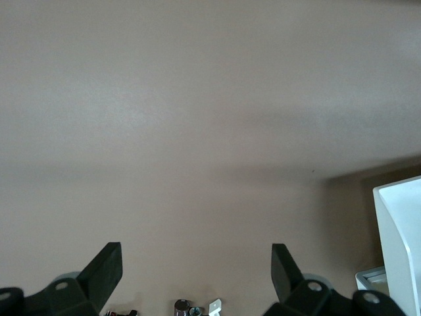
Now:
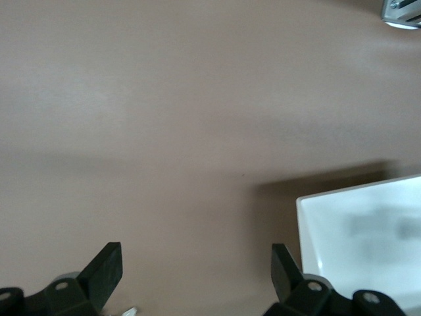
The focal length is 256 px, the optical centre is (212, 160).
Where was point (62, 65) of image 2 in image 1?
[149, 89]
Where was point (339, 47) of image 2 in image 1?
[399, 42]
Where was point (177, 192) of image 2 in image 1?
[255, 192]
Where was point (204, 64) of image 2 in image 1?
[273, 74]
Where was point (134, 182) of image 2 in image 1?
[216, 186]
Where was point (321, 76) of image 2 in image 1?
[383, 72]
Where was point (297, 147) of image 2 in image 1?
[363, 141]
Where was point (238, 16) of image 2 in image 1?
[301, 27]
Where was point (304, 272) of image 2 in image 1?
[387, 257]
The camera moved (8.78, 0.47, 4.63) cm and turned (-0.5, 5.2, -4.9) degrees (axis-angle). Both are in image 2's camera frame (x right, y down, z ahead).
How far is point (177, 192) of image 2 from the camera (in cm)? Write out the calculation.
Match in image 1: (255, 192)
Lens distortion: small
Corrected for the turn = (255, 192) rotated by (0.5, -5.2, 4.9) degrees = (229, 192)
Shift in x = 229 − 177 = 52 px
Pixels from centre = 229 − 212 = 17 px
Depth = (focal length × move right − pixels from centre × move ahead) / shift = (256 × 8.78 − 17 × 4.63) / 52 = (2247.68 − 78.71) / 52 = 2168.97 / 52 = 41.7 cm
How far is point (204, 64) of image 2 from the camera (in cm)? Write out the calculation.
Match in image 1: (273, 74)
Lens distortion: small
Corrected for the turn = (273, 74) rotated by (0.5, -5.2, 4.9) degrees = (256, 78)
Shift in x = 256 − 204 = 52 px
Pixels from centre = 256 − 212 = 44 px
Depth = (focal length × move right − pixels from centre × move ahead) / shift = (256 × 8.78 − 44 × 4.63) / 52 = (2247.68 − 203.72) / 52 = 2043.96 / 52 = 39.3 cm
